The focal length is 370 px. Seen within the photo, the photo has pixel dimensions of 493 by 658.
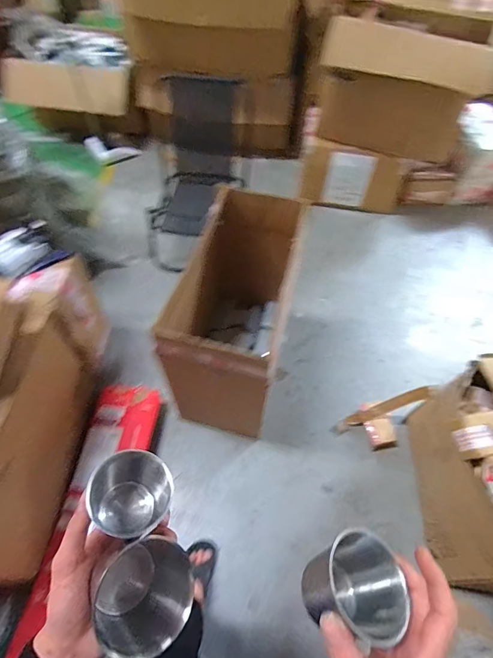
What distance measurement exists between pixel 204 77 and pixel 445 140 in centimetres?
128.9

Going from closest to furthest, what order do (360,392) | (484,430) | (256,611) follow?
(484,430)
(256,611)
(360,392)

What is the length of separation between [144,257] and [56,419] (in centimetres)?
106.9

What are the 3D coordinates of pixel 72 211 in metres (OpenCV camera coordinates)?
(-0.831, -0.561, 1.748)

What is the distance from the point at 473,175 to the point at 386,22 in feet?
3.077

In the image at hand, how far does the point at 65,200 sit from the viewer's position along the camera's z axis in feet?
5.572

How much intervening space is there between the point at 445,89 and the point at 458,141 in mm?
281

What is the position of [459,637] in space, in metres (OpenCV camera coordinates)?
(0.505, 0.731, 0.866)

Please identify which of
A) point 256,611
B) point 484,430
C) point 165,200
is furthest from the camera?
point 165,200

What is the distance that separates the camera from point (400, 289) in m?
1.968

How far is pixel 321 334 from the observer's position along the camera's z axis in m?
1.803

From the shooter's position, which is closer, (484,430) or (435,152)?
(484,430)

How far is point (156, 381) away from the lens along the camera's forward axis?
162.3cm

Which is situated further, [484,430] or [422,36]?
[422,36]

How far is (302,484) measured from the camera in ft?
4.529

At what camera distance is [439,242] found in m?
2.117

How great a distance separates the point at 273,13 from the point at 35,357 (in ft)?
6.147

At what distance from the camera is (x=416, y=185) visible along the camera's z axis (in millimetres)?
2132

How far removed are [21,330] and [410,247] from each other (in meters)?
1.939

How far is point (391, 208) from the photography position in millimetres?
2232

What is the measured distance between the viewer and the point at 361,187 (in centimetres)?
214.9

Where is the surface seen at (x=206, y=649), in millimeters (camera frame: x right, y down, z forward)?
(-121, 973, 1109)

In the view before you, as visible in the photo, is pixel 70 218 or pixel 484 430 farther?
pixel 70 218
